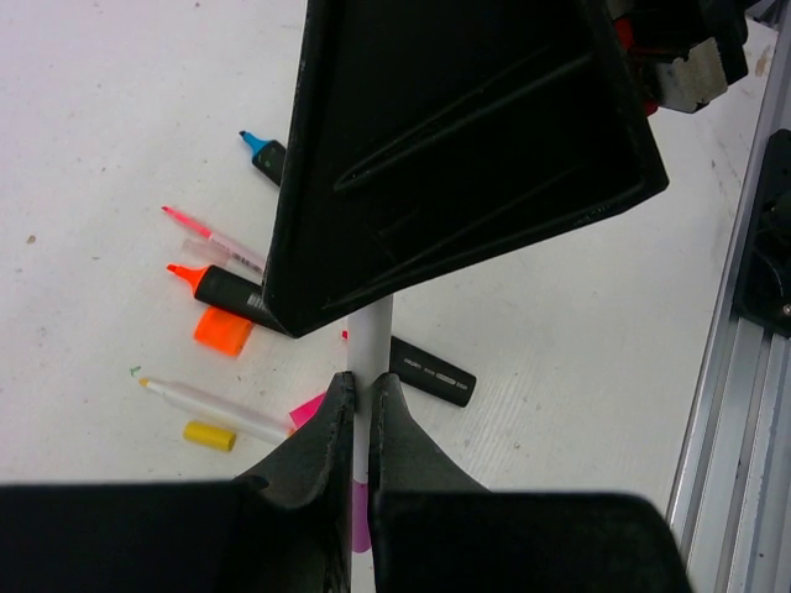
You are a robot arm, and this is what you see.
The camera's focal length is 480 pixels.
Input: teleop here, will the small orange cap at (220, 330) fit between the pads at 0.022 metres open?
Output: No
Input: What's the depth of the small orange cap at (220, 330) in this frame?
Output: 32.6 centimetres
